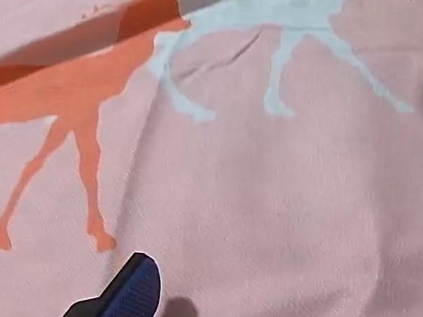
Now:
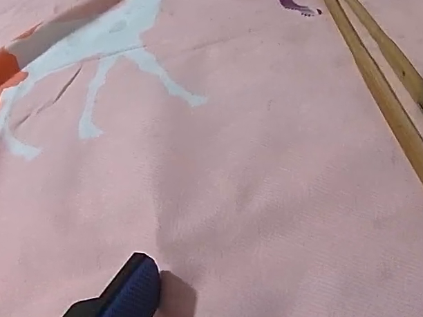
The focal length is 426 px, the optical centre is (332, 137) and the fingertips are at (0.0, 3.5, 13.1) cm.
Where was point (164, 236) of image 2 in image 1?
[387, 251]
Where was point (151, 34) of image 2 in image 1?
[341, 20]
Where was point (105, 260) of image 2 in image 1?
[300, 265]
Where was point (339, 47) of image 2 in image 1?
out of view
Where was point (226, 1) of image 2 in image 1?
[420, 7]
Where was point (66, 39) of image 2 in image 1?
out of view
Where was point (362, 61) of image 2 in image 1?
out of view
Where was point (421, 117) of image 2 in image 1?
out of view
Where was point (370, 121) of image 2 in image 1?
out of view
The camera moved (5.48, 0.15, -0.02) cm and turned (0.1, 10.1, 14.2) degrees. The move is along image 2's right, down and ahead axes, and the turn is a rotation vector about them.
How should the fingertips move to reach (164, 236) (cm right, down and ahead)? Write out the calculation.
Match in image 1: (387, 251)
Lens distortion: too large to triangulate
Depth by eye ≈ 12.9 cm
Right of the camera ≈ -5.5 cm
Down from the camera ≈ 3.2 cm
From the fingertips = (right, down, depth) - fingertips = (-5.5, 3.2, 12.9) - (0.0, 3.5, 13.1) = (-5.5, -0.3, -0.2) cm
Is that point where the fingertips would close? no
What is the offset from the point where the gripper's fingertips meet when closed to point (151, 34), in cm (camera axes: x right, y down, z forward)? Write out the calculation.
Match in image 1: (341, 20)
Lens distortion: too large to triangulate
Depth by eye ≈ 22.9 cm
Right of the camera ≈ -10.6 cm
Down from the camera ≈ -6.1 cm
From the fingertips = (right, down, depth) - fingertips = (-10.6, -6.1, 22.9) - (0.0, 3.5, 13.1) = (-10.6, -9.6, 9.8) cm
Is that point where the fingertips would close? no
